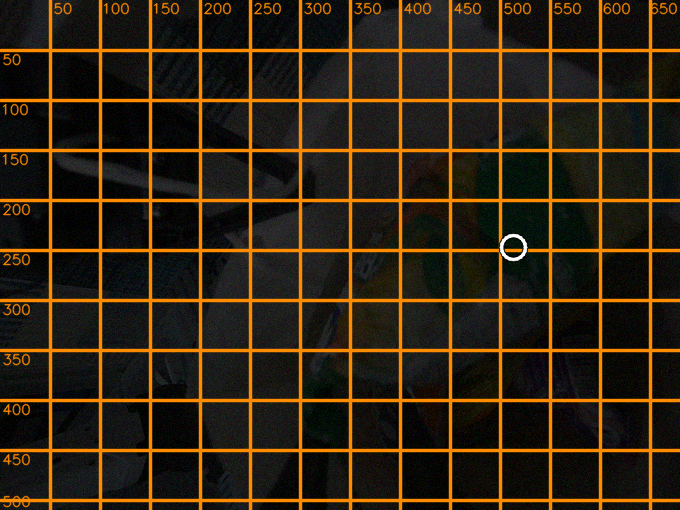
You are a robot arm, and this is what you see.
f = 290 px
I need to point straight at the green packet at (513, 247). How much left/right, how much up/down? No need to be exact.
About 41mm to the right and 54mm up.
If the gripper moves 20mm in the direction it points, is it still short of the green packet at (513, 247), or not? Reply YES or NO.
NO.
